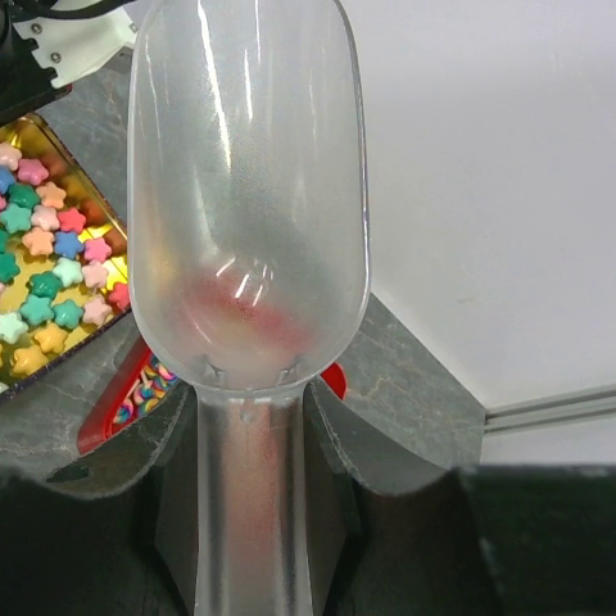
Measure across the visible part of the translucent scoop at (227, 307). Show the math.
Real span ≈ 5.8 cm
Edge pixels: (134, 307), (363, 307)
Span in the image = 363 - 134 = 229 px
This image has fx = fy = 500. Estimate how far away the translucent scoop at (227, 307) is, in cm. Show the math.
Distance from the camera = focal length × real span / span in the image = 500 × 5.8 / 229 = 12.7 cm
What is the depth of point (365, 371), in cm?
59.4
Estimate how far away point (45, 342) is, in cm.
36.5
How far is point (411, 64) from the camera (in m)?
0.463
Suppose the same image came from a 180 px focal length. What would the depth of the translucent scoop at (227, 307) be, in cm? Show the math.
Distance from the camera = focal length × real span / span in the image = 180 × 5.8 / 229 = 4.6 cm
